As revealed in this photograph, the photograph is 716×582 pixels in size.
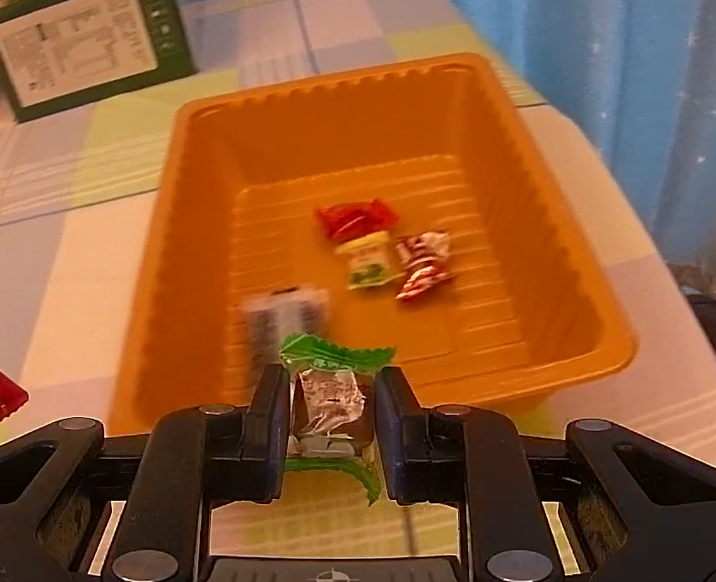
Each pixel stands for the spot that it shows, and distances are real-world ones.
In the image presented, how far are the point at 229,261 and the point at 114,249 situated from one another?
94 mm

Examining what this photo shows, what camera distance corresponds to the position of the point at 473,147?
0.409m

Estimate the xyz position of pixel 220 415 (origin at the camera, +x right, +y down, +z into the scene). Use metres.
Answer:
(-0.021, 0.020, 0.099)

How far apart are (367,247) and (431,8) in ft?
1.252

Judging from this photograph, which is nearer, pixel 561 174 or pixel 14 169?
pixel 561 174

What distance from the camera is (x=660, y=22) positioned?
0.808 m

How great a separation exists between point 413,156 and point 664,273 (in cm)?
19.2

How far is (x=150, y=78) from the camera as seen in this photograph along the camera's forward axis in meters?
0.581

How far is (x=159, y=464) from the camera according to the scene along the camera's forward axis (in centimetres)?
8.0

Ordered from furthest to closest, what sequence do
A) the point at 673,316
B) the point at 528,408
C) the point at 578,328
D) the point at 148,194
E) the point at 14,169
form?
the point at 14,169, the point at 148,194, the point at 673,316, the point at 528,408, the point at 578,328

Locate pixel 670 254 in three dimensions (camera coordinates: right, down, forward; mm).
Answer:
(623, -62, 1175)

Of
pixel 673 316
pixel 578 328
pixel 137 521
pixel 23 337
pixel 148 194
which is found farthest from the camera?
pixel 148 194

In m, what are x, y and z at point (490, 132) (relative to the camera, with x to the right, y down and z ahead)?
(0.081, -0.094, 0.376)

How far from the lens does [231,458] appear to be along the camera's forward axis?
9.2 centimetres

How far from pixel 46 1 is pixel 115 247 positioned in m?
0.279

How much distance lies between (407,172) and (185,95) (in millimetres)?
251

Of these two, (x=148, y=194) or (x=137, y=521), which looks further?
(x=148, y=194)

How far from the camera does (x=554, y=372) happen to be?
23.8cm

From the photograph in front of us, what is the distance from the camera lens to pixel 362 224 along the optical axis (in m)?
0.389

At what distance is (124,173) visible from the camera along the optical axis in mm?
489

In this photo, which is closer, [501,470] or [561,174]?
[501,470]

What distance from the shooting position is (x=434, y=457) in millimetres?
96

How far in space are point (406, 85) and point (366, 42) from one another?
0.198m
